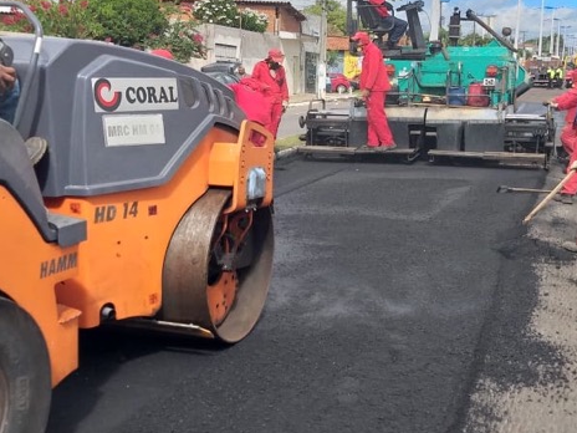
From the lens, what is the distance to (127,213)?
3.37 metres

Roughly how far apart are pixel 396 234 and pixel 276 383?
341cm

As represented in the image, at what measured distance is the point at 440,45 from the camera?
13.1 metres

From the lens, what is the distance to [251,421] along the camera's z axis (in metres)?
3.45

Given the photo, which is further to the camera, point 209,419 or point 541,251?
point 541,251

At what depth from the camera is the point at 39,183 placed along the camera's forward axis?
3.02 meters

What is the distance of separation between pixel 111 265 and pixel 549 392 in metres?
2.14

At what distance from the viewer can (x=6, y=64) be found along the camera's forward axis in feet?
9.51

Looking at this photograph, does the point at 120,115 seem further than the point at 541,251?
No

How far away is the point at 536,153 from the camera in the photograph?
1106 cm

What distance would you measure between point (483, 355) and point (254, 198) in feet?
4.92

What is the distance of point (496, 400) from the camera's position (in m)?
3.67

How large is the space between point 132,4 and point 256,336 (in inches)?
789

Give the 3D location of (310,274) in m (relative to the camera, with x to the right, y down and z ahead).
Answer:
(0.17, 0.42, 5.78)

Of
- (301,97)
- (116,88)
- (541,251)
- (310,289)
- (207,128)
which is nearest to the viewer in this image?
(116,88)

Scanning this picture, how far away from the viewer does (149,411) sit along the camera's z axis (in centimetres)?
355

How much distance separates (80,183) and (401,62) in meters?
10.6

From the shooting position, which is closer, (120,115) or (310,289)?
(120,115)

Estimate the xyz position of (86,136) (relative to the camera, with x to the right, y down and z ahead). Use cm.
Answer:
(-79, -32, 310)

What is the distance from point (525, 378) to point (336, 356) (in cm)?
98

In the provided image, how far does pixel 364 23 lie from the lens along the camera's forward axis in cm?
1316

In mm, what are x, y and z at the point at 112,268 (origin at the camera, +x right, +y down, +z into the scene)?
(-727, 212, 3320)

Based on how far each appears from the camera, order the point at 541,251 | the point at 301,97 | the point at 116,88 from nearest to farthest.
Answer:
the point at 116,88
the point at 541,251
the point at 301,97
